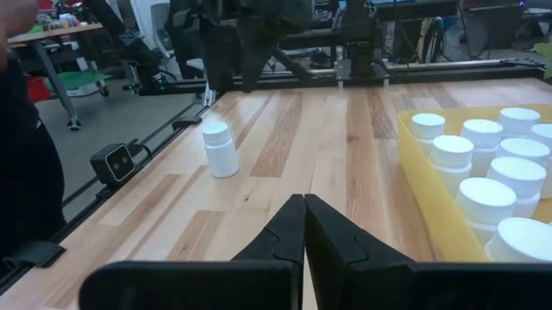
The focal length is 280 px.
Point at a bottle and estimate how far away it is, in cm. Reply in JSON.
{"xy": [222, 158], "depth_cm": 38.5}
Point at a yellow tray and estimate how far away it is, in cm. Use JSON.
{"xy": [453, 236], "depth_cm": 21.8}
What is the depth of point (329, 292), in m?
0.071
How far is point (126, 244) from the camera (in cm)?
30.6
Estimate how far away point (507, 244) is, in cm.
17.0
